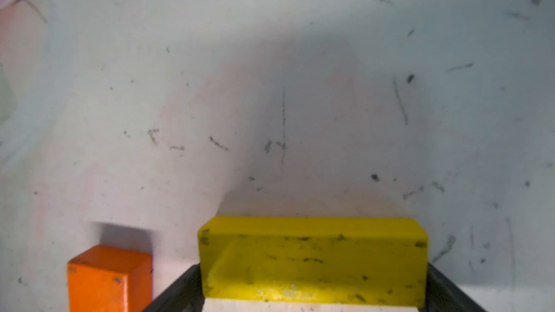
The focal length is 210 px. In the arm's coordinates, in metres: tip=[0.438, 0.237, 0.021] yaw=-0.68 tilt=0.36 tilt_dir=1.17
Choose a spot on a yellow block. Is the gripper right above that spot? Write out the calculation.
Yellow block: at (312, 262)
Going straight down, the gripper lands at: (304, 271)
Error right in the picture ≈ 0.005 m
Error up in the picture ≈ 0.013 m
Picture right, in the arm's axes = (cos(yaw), sin(yaw)) = (cos(-0.68), sin(-0.68)) = (0.778, -0.629)
Picture up, in the arm's axes = (-sin(yaw), cos(yaw)) = (0.629, 0.778)
Move = error right × picture right + error up × picture up = 0.005 × (0.778, -0.629) + 0.013 × (0.629, 0.778) = (0.012, 0.007) m
New position = tip + move = (0.438, 0.237) + (0.012, 0.007) = (0.450, 0.244) m
Distance to move = √(0.012² + 0.007²) = 0.014 m
Lined up (within 0.02 m)? 0.014 < 0.02, so yes
